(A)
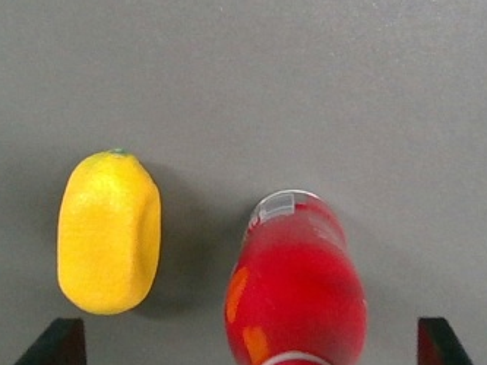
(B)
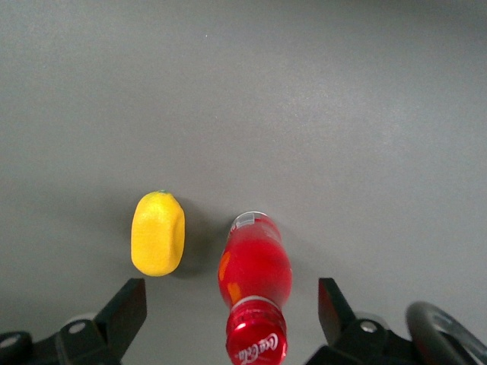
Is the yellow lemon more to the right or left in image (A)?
left
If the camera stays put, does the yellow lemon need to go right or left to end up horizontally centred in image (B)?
right
